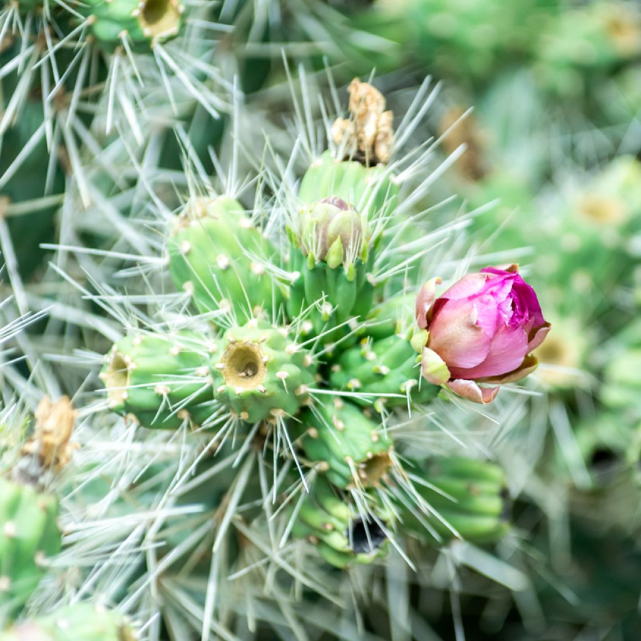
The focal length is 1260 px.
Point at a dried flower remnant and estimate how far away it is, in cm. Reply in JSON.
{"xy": [365, 126], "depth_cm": 31.4}
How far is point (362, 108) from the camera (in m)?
0.315
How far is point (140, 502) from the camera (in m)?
0.337
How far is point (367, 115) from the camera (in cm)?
31.4
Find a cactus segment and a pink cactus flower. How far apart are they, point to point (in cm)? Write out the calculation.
Cactus segment: at (330, 266), depth: about 28.8 cm
Pink cactus flower: at (480, 331), depth: about 27.2 cm
Gap across the image: about 3.5 cm
Depth gap = 28.8 - 27.2 = 1.6 cm
Distance = sqrt(gap across the image^2 + depth gap^2) = sqrt(3.5^2 + 1.6^2) = 3.8 cm
